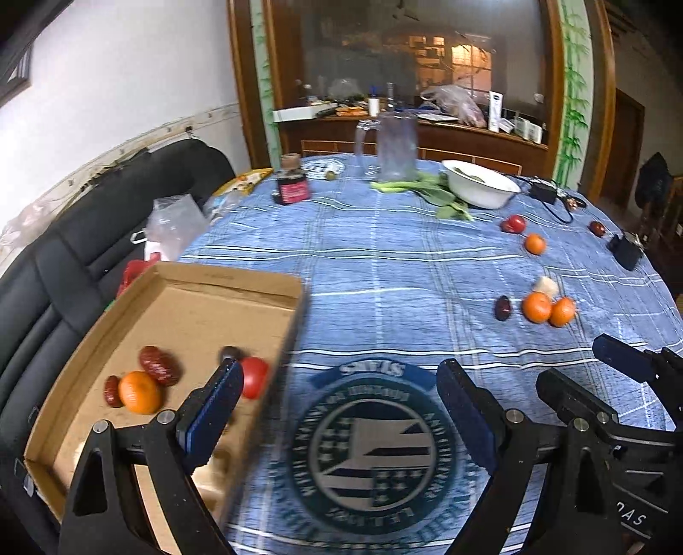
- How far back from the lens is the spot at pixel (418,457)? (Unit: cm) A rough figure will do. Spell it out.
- Fifteen centimetres
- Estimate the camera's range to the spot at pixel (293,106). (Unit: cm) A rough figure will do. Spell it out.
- One hundred three centimetres
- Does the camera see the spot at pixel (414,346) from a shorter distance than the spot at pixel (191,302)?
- Yes
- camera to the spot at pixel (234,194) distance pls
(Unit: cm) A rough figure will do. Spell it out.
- Ninety-four centimetres
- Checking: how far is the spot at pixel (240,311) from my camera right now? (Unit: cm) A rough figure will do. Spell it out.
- Twenty-five centimetres
